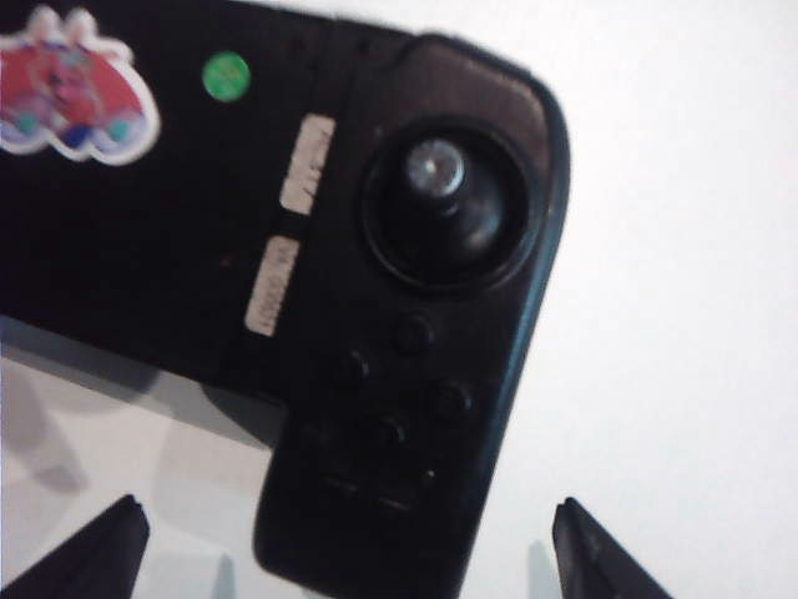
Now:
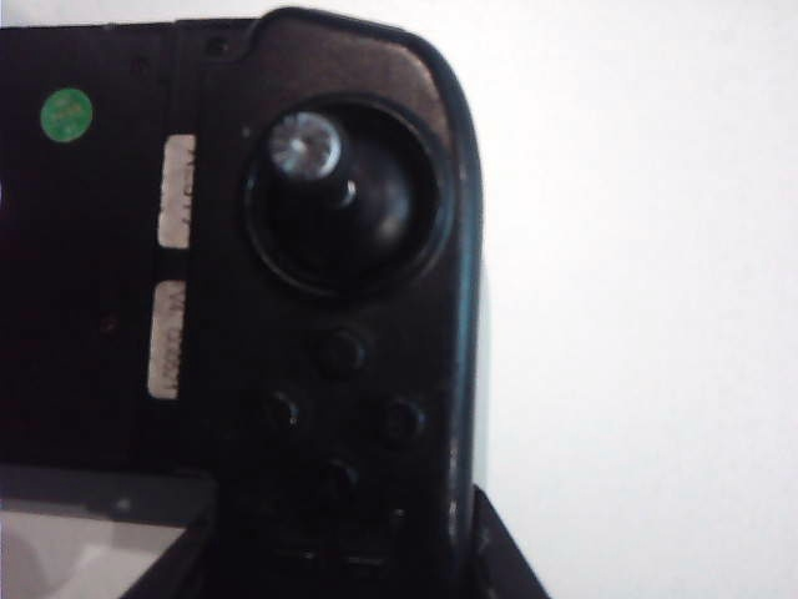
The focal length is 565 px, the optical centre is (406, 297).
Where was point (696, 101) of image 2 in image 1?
out of view
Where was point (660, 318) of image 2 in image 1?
out of view
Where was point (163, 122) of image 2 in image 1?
moved
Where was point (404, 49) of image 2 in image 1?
moved
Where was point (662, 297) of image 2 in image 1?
out of view
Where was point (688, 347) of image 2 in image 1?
out of view
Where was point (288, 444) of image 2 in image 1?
moved
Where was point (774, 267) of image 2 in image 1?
out of view
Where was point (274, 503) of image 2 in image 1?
moved
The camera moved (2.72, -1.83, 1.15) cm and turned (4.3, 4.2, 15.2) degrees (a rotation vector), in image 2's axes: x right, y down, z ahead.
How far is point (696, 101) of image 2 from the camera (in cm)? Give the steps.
Same point in image 1: out of view, so can't triangulate
Estimated depth ≈ 11.6 cm
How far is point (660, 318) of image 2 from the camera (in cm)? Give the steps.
Same point in image 1: out of view, so can't triangulate
Estimated depth ≈ 11.8 cm
